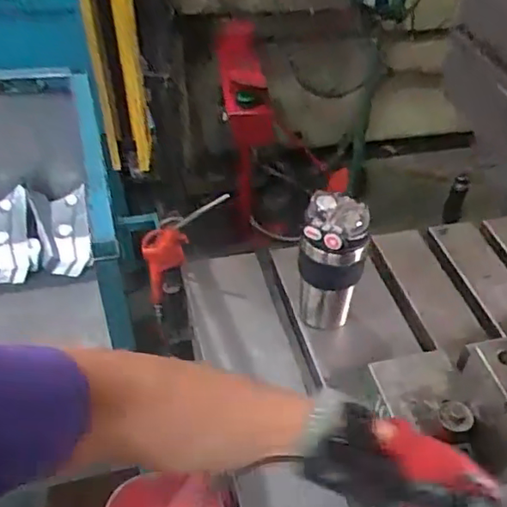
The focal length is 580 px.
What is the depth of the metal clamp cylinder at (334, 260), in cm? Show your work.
Endpoints: (344, 194), (316, 328)
Physical size ≈ 17.5 cm
Apparent size = √((344 − 316)² + (328 − 194)²) = 137 px
Depth = focal length × physical size ÷ apparent size = 580 × 17.5 ÷ 137 = 74.1 cm
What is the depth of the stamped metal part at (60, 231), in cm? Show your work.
Endpoints: (66, 194), (76, 277)
Physical size ≈ 18.7 cm
Apparent size = √((76 − 66)² + (277 − 194)²) = 84 px
Depth = focal length × physical size ÷ apparent size = 580 × 18.7 ÷ 84 = 129.1 cm
